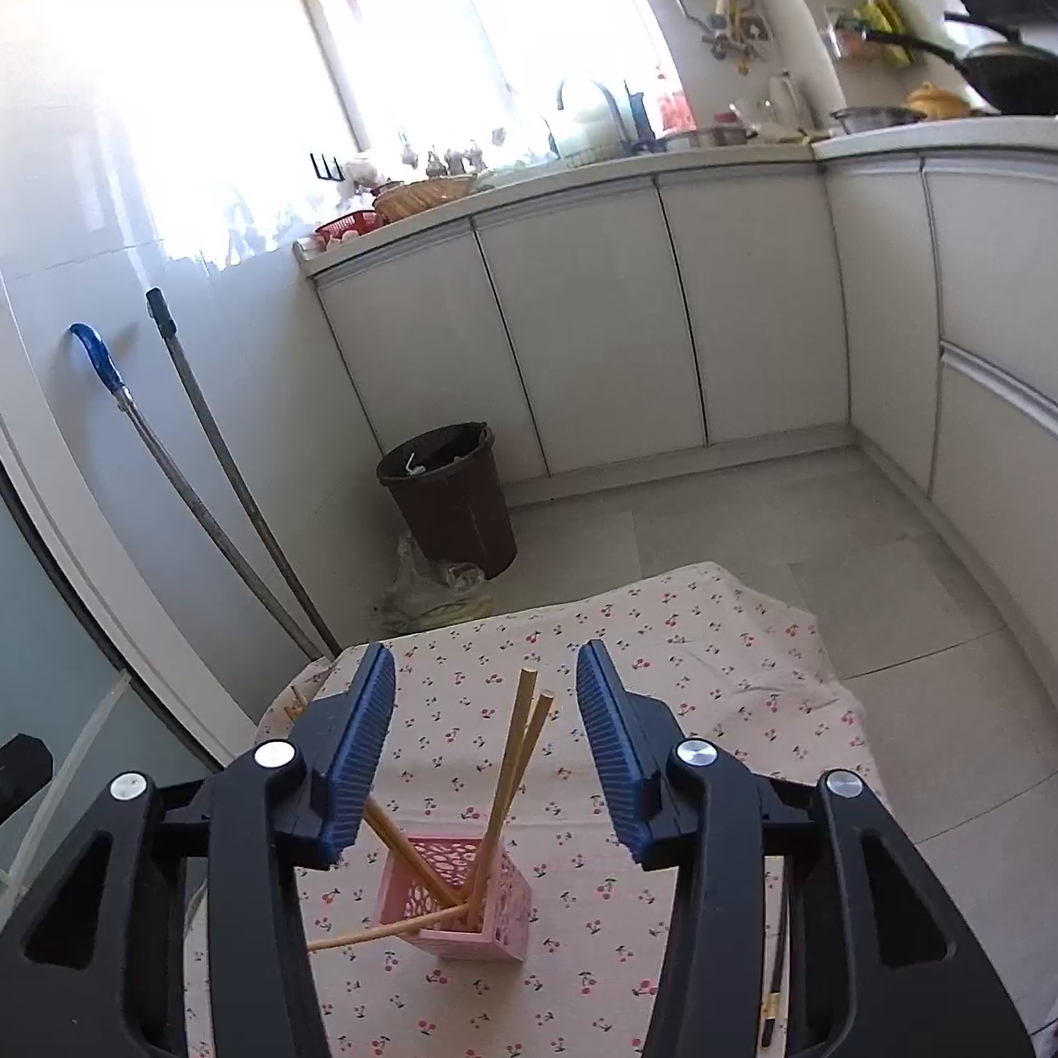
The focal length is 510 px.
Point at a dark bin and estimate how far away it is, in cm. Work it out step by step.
Pixel: (452, 504)
Endpoints: (403, 514), (503, 495)
Span in the image = sqrt((503 - 403)**2 + (514 - 495)**2) = 102 px
True span ~ 21.3 cm
Distance = focal length * true span / span in the image = 510 * 21.3 / 102 = 106.5 cm
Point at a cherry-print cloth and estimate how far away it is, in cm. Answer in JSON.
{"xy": [743, 670], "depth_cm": 42.2}
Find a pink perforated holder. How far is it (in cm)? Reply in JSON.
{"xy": [489, 943], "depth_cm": 21.7}
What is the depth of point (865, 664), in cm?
62.4
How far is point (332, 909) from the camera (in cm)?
33.7
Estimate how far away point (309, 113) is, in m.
1.091
